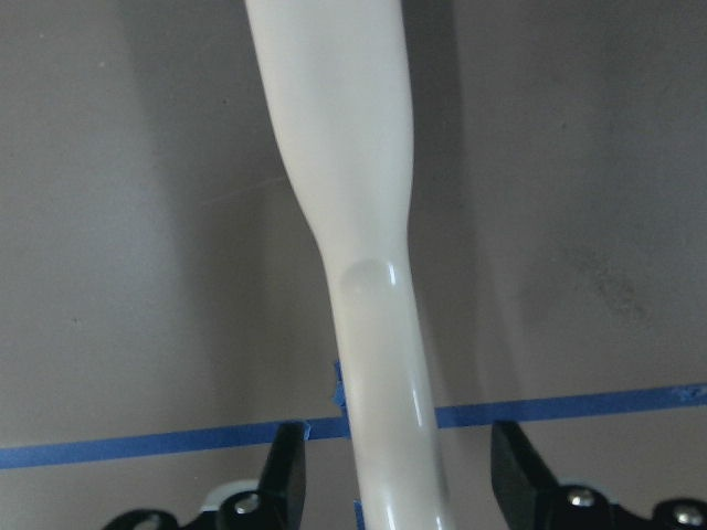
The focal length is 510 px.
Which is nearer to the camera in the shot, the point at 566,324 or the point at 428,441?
the point at 428,441

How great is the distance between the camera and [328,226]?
0.14 m

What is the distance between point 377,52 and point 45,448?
0.22m

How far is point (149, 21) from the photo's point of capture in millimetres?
178

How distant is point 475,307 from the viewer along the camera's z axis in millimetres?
199

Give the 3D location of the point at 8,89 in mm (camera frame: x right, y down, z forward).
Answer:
(-127, -65, 186)

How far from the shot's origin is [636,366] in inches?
7.96

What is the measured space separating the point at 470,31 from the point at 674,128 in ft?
0.26

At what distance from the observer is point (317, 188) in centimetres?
13.6

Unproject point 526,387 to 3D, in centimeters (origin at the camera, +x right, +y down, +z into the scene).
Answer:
(6.8, 4.8, 20.6)

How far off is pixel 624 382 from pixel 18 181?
0.816ft

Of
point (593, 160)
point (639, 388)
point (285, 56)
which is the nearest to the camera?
point (285, 56)

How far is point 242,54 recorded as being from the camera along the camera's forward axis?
180 mm

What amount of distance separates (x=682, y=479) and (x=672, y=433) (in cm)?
2.3

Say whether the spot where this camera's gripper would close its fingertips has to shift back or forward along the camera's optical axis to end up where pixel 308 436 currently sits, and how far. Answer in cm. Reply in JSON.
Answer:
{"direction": "forward", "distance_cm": 5.5}

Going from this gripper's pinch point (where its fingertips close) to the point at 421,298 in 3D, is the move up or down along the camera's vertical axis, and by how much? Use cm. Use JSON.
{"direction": "up", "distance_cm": 4.5}

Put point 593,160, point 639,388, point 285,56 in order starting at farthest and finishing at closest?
point 639,388 > point 593,160 > point 285,56

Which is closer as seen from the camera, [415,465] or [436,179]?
[415,465]

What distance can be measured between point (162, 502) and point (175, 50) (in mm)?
189

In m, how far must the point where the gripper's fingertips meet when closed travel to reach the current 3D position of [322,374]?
0.06

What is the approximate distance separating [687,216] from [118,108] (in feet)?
0.69

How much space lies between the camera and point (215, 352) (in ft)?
0.68

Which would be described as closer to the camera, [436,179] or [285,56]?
[285,56]

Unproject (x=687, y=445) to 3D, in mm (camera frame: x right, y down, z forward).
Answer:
(136, 74, 210)

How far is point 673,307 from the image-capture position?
0.20 meters

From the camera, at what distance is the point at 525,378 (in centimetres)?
20.5

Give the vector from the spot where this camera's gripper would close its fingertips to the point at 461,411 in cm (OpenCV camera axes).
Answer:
(3.0, 0.2, 5.0)
